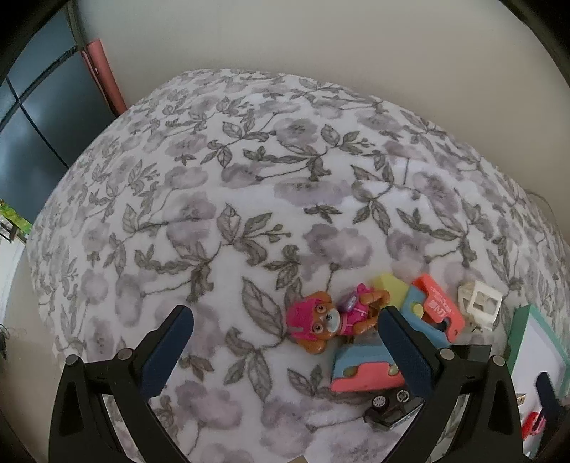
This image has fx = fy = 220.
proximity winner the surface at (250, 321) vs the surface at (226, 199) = the surface at (250, 321)
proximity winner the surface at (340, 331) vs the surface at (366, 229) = the surface at (340, 331)
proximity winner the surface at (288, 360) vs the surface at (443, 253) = the surface at (288, 360)
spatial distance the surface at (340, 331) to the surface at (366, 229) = 10.7 cm
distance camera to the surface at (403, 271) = 19.0 cm
